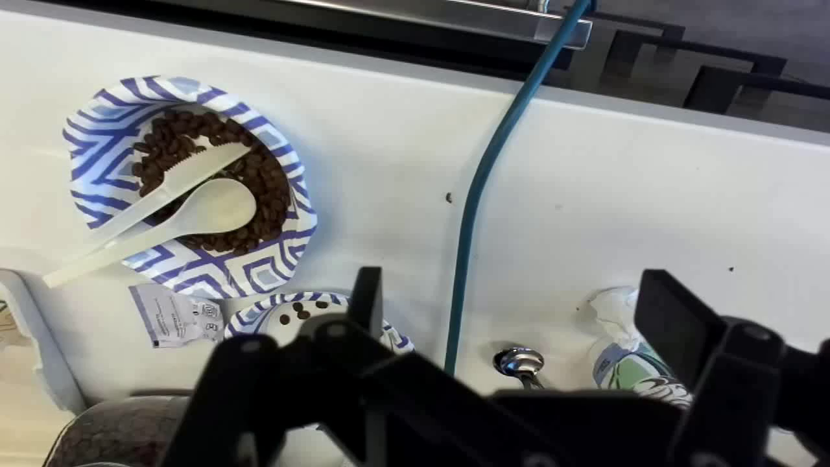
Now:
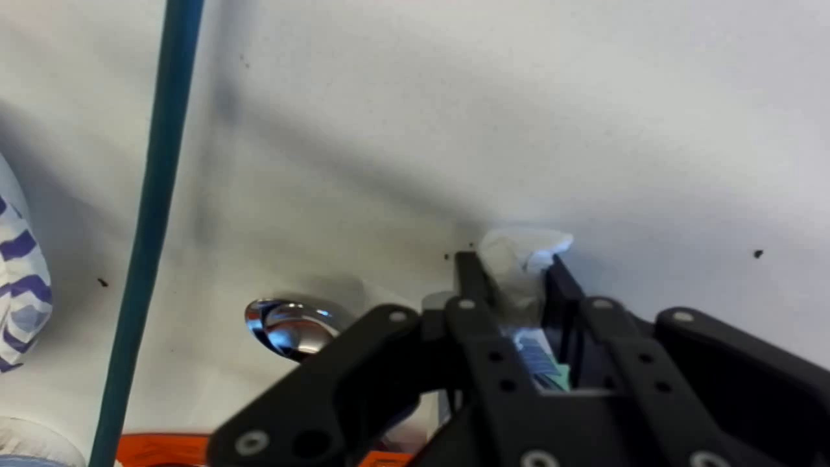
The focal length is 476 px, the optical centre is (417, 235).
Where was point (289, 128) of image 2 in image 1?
[495, 280]
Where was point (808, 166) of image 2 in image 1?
[737, 232]
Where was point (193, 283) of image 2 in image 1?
[457, 355]
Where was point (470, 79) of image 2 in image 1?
[569, 242]
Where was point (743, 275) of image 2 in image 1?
[730, 283]
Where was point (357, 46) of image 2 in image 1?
[519, 244]
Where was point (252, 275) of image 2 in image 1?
[485, 345]
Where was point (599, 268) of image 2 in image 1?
hidden
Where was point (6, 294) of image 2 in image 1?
hidden
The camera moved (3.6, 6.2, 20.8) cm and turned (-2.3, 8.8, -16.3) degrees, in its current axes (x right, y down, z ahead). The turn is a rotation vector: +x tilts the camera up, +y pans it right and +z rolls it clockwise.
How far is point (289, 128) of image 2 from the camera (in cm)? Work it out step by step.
In image 1: (495, 280)
Lens distortion: small
Corrected for the turn = (495, 280) rotated by (2.3, -8.8, 16.3) degrees = (409, 270)
Parallax in y = 270 − 128 = 142 px
Pixels from centre = 270 − 235 = 35 px
Depth = (focal length × move down − pixels from centre × move ahead) / parallax = (476 × 6.2 − 35 × 20.8) / 142 = (2951.2 − 728) / 142 = 2223.2 / 142 = 15.7 cm
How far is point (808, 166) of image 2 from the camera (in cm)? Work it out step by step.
In image 1: (737, 232)
Lens distortion: small
Corrected for the turn = (737, 232) rotated by (2.3, -8.8, 16.3) degrees = (632, 287)
Parallax in x = 632 − 808 = -176 px
Pixels from centre = 632 − 417 = 215 px
Depth = (focal length × move right − pixels from centre × move ahead) / parallax = (476 × 3.6 − 215 × 20.8) / (-176) = (1713.6 − 4472) / (-176) = -2758.4 / (-176) = 15.7 cm
